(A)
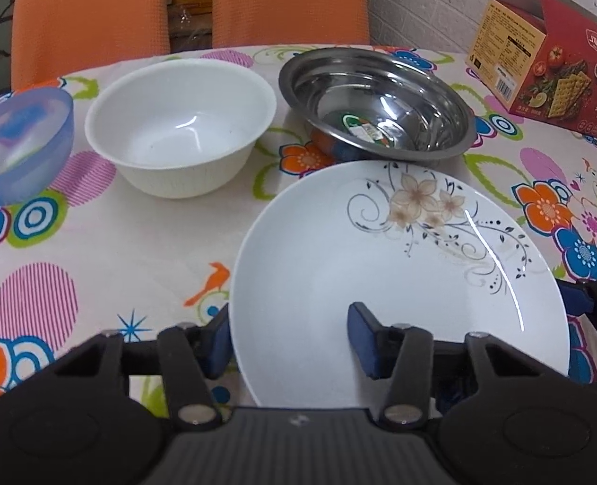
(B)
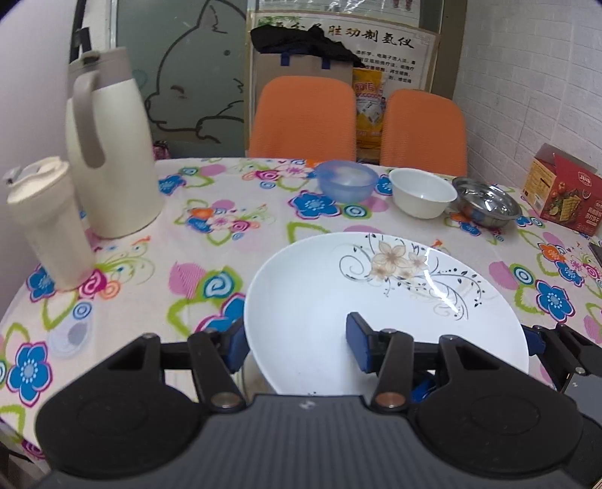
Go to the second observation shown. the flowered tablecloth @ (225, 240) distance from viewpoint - 0.344 m.
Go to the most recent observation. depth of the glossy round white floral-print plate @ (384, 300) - 0.191 m.
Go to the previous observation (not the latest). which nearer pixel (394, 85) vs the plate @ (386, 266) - The plate @ (386, 266).
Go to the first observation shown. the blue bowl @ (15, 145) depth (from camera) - 0.213 m.
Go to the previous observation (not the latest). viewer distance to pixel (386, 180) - 0.204 m.
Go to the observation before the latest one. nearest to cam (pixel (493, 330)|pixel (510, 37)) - Pixel (493, 330).
